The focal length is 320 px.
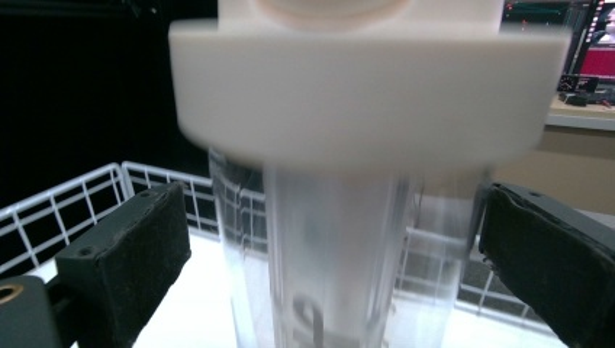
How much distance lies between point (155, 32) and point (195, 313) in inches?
48.92

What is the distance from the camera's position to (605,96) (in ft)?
4.339

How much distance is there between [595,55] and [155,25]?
6.175 ft

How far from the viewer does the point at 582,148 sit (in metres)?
1.222

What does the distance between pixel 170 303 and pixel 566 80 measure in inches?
72.59

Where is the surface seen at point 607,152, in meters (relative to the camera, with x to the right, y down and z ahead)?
(1.150, -0.079, 1.202)

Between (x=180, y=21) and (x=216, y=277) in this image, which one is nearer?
(x=216, y=277)

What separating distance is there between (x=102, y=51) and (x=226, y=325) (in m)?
1.298

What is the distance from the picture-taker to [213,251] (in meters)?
0.255

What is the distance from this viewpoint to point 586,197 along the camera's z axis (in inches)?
50.52

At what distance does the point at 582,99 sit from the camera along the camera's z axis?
1268 mm

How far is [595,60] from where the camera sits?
1.427 meters

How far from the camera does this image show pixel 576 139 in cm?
121.7

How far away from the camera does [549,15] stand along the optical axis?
1.423 m

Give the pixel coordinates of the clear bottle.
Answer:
(329, 261)

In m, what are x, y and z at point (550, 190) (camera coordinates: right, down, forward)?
(1.027, 0.072, 1.320)
